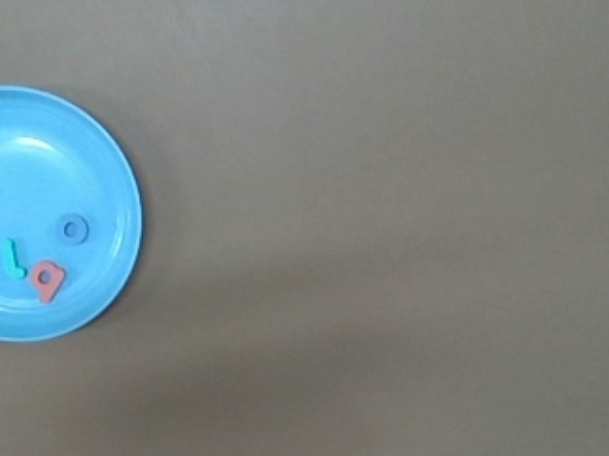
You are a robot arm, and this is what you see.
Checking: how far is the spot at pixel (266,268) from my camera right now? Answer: I'd estimate 59 centimetres.
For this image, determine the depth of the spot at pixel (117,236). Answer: It's roughly 56 centimetres from the lens.
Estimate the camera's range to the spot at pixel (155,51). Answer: The spot at pixel (155,51) sits about 56 centimetres away.
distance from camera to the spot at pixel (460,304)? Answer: I'd estimate 62 centimetres.
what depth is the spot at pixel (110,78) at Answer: 55 centimetres from the camera.
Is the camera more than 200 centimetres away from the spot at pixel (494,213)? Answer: no
